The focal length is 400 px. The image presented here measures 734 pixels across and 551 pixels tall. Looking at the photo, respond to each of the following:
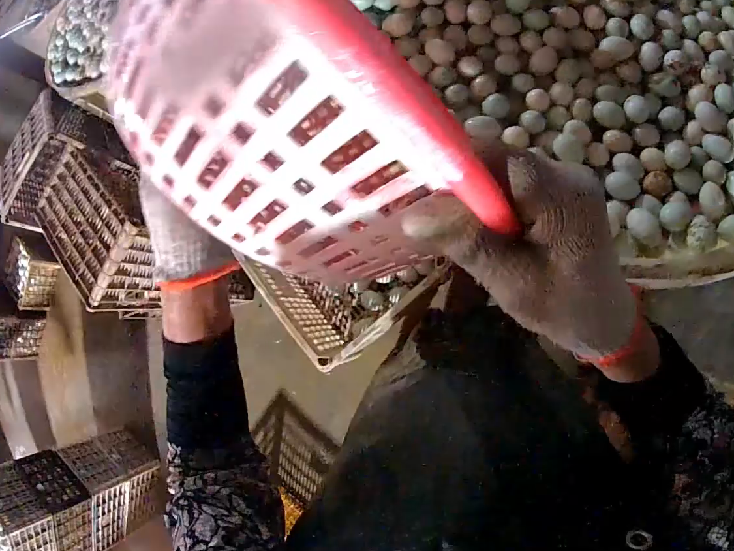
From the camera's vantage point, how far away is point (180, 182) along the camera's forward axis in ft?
0.53

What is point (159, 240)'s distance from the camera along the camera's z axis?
24.1cm

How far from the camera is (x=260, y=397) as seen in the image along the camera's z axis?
1.43 meters

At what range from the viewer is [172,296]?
261mm

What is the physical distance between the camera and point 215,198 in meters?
0.17

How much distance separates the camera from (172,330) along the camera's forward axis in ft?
0.88

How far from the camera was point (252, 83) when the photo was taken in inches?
4.81

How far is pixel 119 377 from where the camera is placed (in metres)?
1.54
